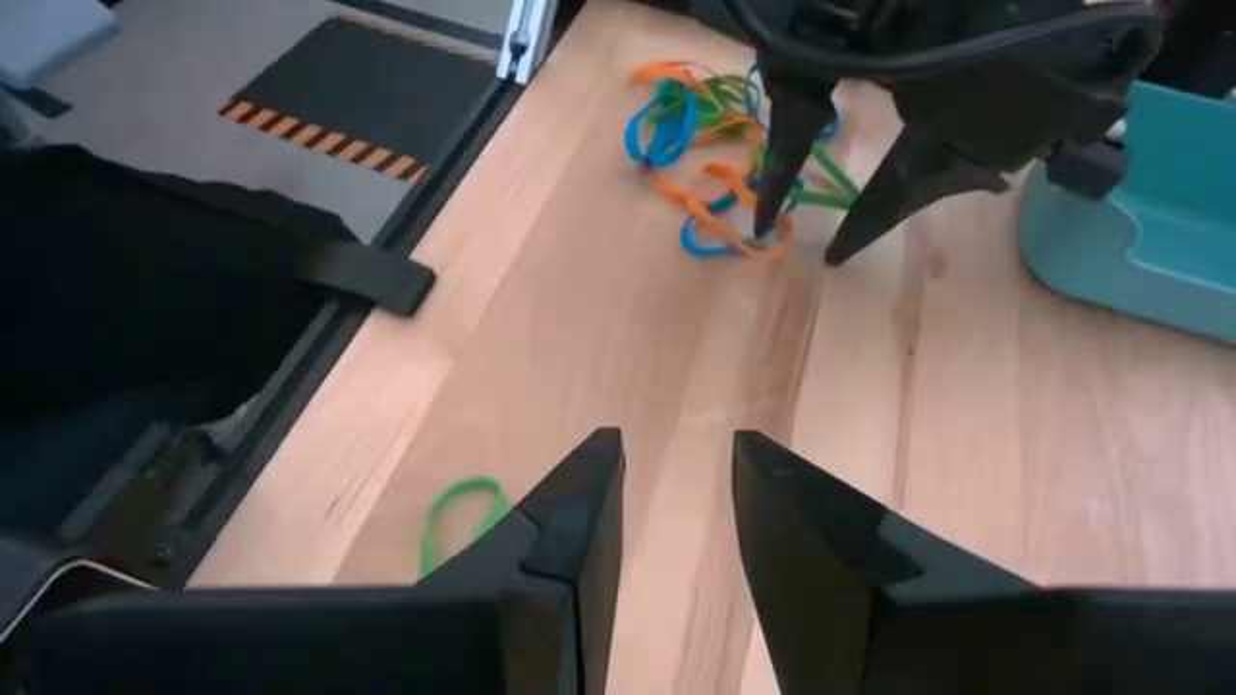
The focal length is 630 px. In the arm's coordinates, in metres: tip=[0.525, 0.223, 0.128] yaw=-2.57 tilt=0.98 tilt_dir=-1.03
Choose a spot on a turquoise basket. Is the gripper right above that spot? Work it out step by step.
Turquoise basket: pixel (1130, 251)
Where the gripper would land: (635, 621)
Gap right in the image: about 0.212 m
Gap up in the image: about 0.142 m
Image right, in the arm's axes = (cos(yaw), sin(yaw)) = (cos(-2.57), sin(-2.57)) = (-0.841, -0.541)
Image up, in the arm's axes = (-sin(yaw), cos(yaw)) = (0.541, -0.841)
Move = gap right * image right + gap up * image up = 0.212 * (-0.841, -0.541) + 0.142 * (0.541, -0.841) = (-0.101, -0.234) m
Goal = tip + move = (0.525, 0.223) + (-0.101, -0.234) = (0.424, -0.011) m
Length of the move = sqrt((-0.101)^2 + (-0.234)^2) = 0.255 m
Lined up (within 0.02 m)? 0.255 >= 0.02, so no
